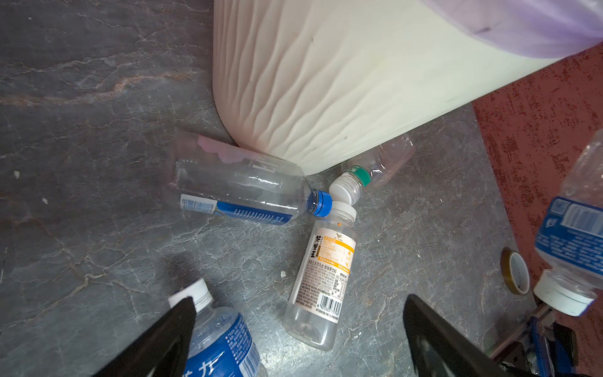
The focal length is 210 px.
[request] The Pocari bottle located at (223, 350) is how far from the camera (cm)?
[reply] 16.3
[request] Sideways, where's the blue-capped bottle located at (218, 178) compared to the fingertips (cm)? Count right as positive.
[reply] -7.1
[request] Sideways and up-down adjustment to point the claw at the Pocari bottle located at (223, 350) (cm)? Count right and down as positive.
[reply] (-5.7, +9.1)
[request] Can you tell how far the blue-capped bottle located at (218, 178) is from the camera (cm)?
[reply] 19.3
